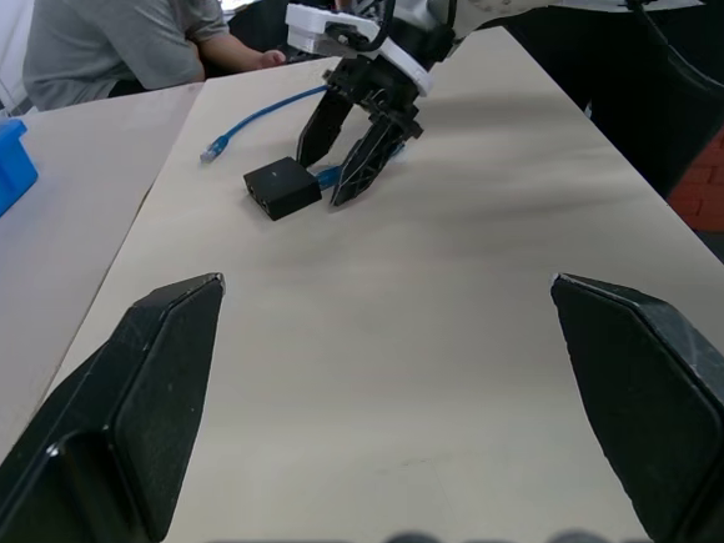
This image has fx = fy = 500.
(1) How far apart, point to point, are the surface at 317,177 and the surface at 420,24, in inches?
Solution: approx. 5.3 in
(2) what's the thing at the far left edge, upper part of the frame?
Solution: part of a blue plastic container
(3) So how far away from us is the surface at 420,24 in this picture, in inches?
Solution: approx. 13.6 in
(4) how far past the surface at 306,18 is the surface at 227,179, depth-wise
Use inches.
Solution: approx. 4.4 in
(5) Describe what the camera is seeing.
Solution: A robot gripper with black fingers is at a small black box and a blue cable on a pale table, with another gripper's open jaws in the foreground and a seated person in the background.
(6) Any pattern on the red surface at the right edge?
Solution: Yes, it has a brick pattern with visible joint lines.
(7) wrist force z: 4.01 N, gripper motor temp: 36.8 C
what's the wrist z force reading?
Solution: The wrist z force reads 4.01 N.
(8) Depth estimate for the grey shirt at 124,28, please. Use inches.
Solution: approx. 41.0 in
